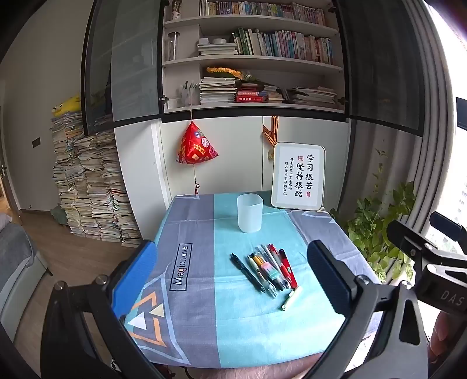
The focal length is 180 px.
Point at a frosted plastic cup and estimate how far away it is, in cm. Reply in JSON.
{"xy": [250, 213], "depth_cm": 49.3}
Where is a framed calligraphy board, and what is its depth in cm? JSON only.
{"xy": [298, 176], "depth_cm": 61.8}
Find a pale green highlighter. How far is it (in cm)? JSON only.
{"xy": [290, 297], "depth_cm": 30.5}
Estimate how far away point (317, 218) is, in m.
0.57
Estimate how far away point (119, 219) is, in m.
1.07
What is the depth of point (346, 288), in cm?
6.0
